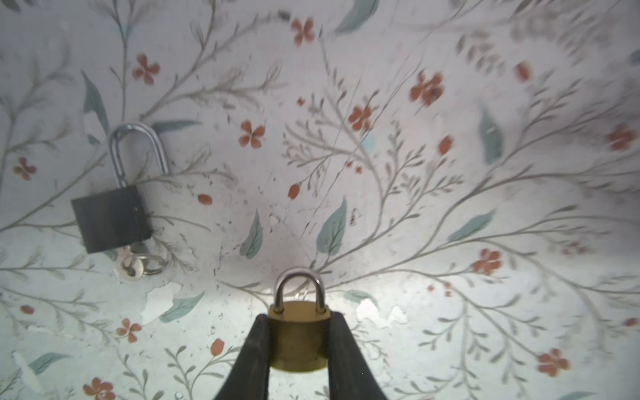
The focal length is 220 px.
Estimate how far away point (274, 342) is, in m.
0.076
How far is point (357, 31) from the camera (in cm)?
11.2
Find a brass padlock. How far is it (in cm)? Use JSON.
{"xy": [298, 320], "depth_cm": 8.5}
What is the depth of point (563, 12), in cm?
10.9
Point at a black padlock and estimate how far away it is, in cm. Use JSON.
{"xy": [110, 213], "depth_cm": 11.5}
